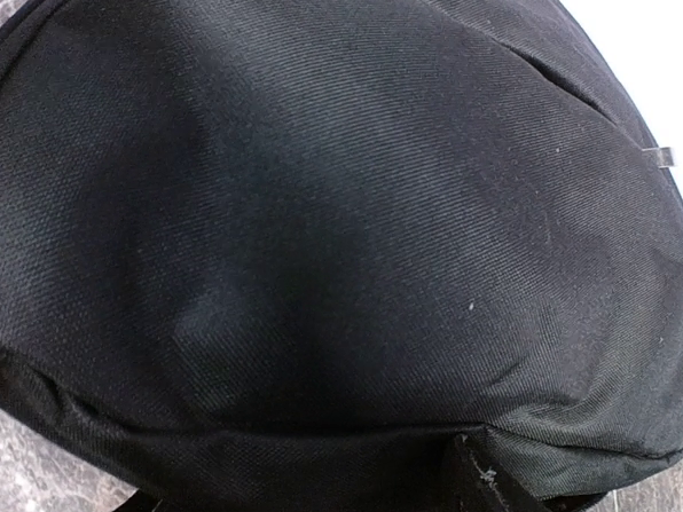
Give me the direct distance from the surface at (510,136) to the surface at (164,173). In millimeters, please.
About 87 millimetres
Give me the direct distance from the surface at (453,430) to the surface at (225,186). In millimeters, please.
About 74 millimetres
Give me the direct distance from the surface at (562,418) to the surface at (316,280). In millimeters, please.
About 81 millimetres
